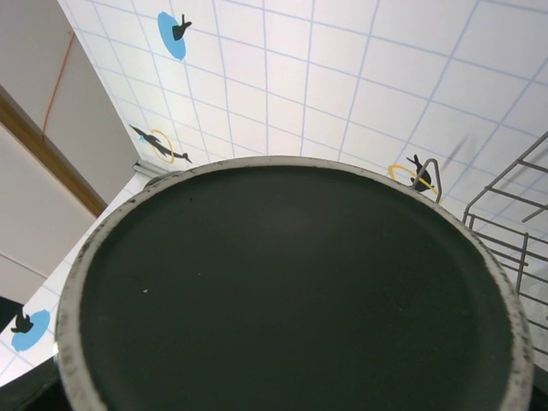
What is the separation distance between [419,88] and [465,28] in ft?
0.277

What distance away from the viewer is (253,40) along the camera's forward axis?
1.546ft

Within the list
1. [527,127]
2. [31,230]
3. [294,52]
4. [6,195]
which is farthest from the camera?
[31,230]

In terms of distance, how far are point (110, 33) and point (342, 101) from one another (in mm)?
442

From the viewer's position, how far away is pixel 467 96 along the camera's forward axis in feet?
1.288

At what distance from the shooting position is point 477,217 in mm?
533

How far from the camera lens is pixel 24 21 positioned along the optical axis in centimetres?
130.6

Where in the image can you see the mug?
(291,290)

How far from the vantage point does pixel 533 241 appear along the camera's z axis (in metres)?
0.523

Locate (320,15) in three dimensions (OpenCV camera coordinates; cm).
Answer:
(5.2, -22.8, 39.9)

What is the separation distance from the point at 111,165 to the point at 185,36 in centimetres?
189.9

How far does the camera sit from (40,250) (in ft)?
6.645

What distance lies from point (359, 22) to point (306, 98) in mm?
144

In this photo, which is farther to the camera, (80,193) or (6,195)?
(80,193)

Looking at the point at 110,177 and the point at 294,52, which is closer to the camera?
the point at 294,52

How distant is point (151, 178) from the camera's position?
0.957 meters

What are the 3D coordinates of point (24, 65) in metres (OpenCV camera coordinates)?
(-1.058, -0.588, 1.385)

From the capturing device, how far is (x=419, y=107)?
43.4 cm
